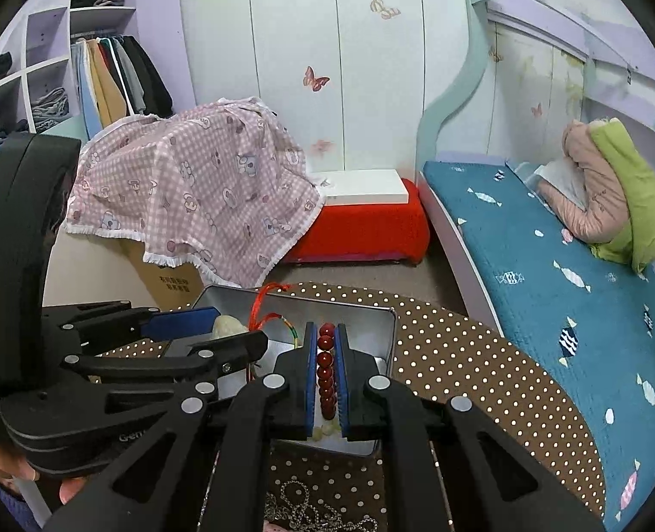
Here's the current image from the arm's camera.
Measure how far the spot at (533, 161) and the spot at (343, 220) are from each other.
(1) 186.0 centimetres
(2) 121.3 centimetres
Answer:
(2)
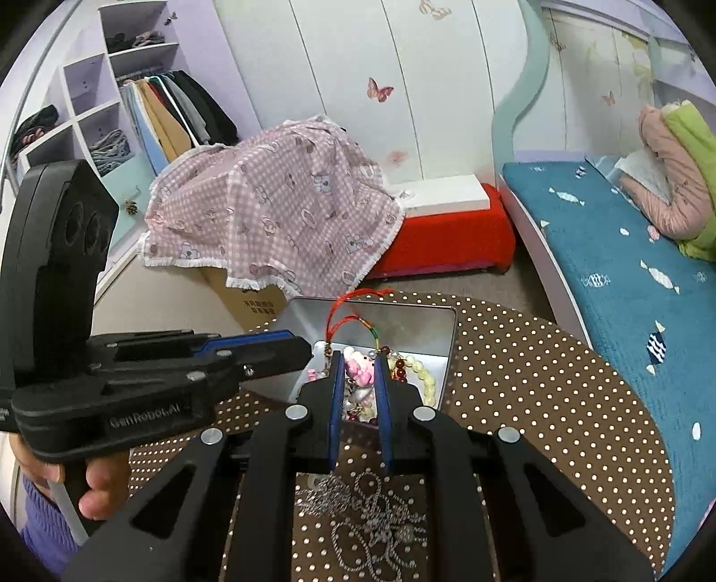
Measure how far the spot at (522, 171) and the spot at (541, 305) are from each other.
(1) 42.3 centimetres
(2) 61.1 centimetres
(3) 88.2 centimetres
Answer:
(2)
